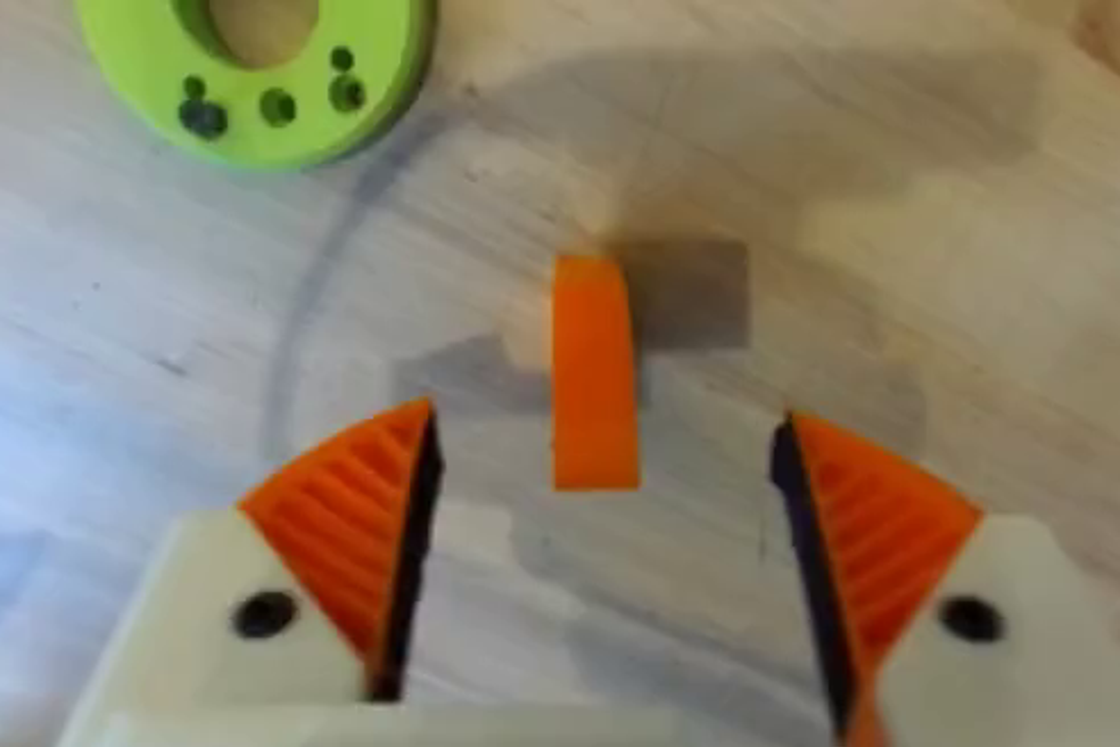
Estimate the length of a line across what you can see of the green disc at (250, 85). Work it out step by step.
True size: about 8.1 cm
Edges: (110, 85), (420, 85)
Apparent size = 420 - 110 = 310 px
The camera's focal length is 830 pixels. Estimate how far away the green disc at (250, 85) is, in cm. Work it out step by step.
Distance = focal length * true size / apparent size = 830 * 8.1 / 310 = 21.7 cm
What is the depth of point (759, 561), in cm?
29.5
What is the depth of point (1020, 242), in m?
0.265
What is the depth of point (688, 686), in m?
0.309
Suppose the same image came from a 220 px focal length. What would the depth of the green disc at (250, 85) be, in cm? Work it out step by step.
Distance = focal length * true size / apparent size = 220 * 8.1 / 310 = 5.7 cm
